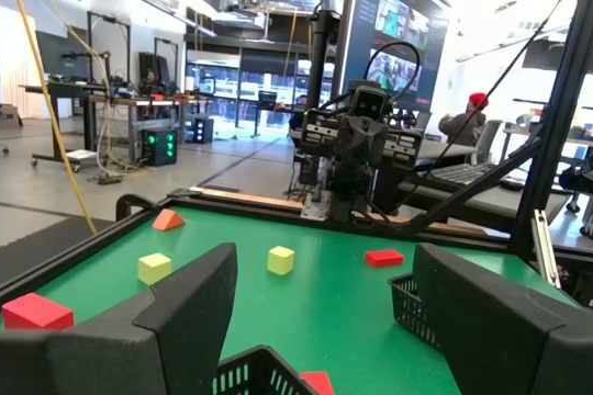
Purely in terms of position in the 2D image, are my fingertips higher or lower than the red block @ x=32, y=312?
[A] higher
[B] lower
A
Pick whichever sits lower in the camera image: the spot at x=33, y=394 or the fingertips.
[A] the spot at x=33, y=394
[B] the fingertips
A
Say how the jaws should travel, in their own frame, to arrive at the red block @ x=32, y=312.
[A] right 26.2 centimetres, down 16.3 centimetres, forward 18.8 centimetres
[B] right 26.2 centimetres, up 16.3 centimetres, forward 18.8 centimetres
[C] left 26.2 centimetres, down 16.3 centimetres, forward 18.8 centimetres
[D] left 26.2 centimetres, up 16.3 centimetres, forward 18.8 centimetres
C
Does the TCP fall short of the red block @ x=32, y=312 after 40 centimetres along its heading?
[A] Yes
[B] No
B
